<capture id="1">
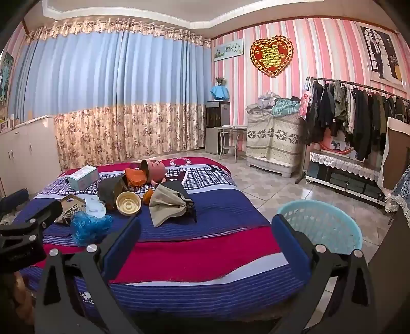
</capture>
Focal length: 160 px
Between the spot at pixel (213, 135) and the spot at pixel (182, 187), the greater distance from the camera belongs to the spot at pixel (213, 135).
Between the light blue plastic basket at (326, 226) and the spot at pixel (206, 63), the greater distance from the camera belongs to the spot at pixel (206, 63).
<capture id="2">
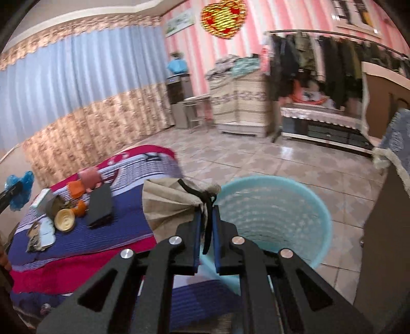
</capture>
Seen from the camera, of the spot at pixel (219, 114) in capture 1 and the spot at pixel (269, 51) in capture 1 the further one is the spot at pixel (219, 114) in capture 1.
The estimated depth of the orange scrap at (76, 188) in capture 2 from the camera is 0.4m.
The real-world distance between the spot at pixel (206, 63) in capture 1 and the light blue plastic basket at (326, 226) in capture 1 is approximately 3.5m.
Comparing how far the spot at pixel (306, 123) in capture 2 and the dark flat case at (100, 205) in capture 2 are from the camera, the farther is the spot at pixel (306, 123) in capture 2.
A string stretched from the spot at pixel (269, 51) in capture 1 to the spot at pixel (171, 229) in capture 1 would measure 2.9m.
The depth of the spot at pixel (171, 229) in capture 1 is 0.3m.
